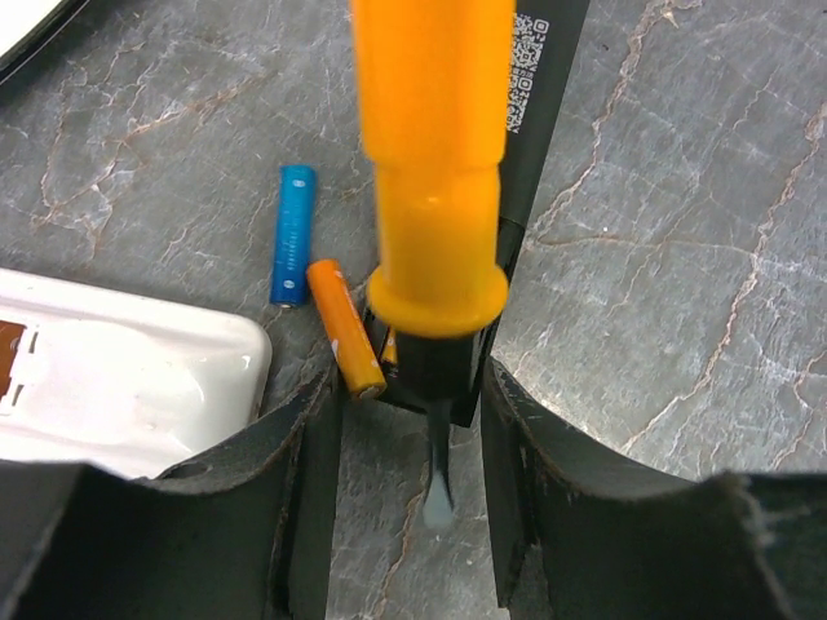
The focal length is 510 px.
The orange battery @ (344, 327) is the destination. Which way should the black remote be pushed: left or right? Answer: Left
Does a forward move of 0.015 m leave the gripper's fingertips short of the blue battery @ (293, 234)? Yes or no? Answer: Yes
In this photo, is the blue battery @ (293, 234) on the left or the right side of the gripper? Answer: Left
